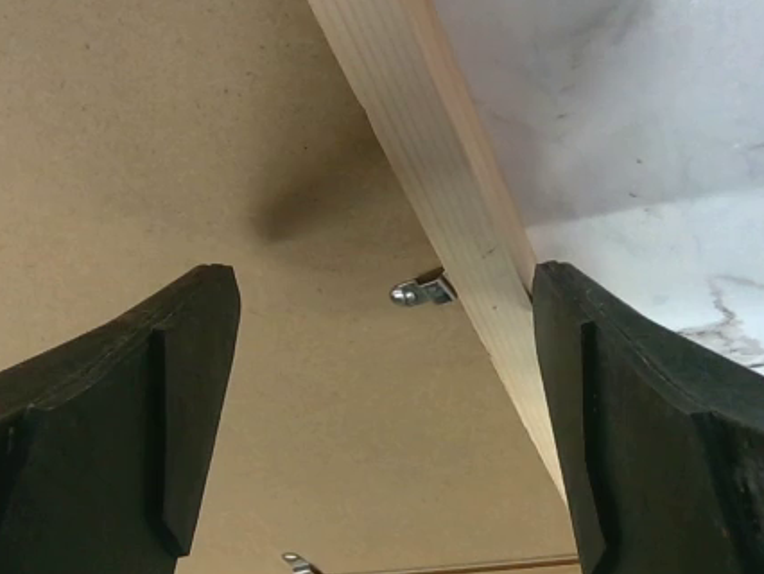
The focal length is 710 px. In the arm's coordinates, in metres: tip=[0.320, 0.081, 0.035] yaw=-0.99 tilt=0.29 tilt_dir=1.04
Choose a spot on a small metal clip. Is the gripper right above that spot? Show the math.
Small metal clip: at (429, 289)
Going straight down, the gripper lands at: (396, 225)
Offset right in the picture ≈ 0.008 m
Offset up in the picture ≈ -0.019 m
Picture right, in the arm's axes = (cos(yaw), sin(yaw)) = (cos(-0.99), sin(-0.99)) = (0.549, -0.836)
Picture up, in the arm's axes = (-sin(yaw), cos(yaw)) = (0.836, 0.549)
Move = offset right × picture right + offset up × picture up = 0.008 × (0.549, -0.836) + (-0.019) × (0.836, 0.549) = (-0.011, -0.017) m
New position = tip + move = (0.320, 0.081) + (-0.011, -0.017) = (0.309, 0.064) m
Distance to move = √((-0.011)² + (-0.017)²) = 0.02025 m
Lined up (within 0.02 m)? 0.02025 ≥ 0.02, so no
